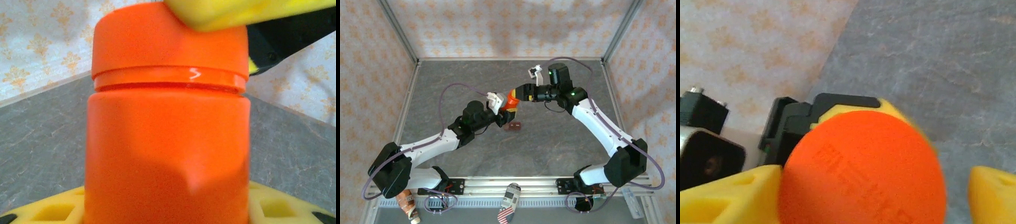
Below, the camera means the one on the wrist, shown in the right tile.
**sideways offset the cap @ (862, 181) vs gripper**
Best guess: 0.004m to the left.

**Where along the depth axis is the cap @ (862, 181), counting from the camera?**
I'd estimate 0.086m.

